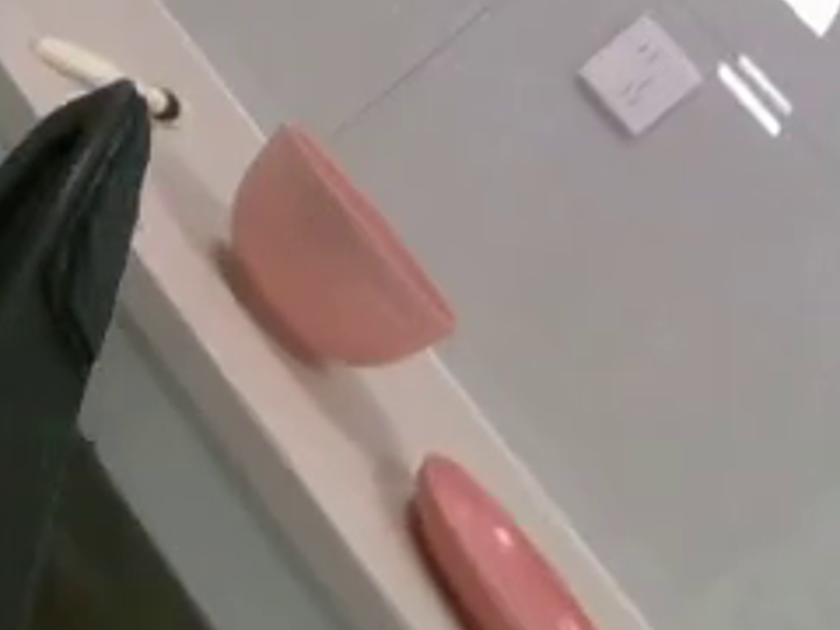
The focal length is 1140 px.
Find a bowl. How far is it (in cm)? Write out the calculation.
Location: (330, 260)
Endpoints: (246, 180), (399, 358)
Span in the image = √((399 − 246)² + (358 − 180)²) = 235 px
Actual span ≈ 12.0 cm
Depth = focal length × actual span / span in the image = 1140 × 12.0 / 235 = 58.2 cm
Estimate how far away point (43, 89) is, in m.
0.52
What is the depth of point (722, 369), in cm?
99.8
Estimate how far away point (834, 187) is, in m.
1.01
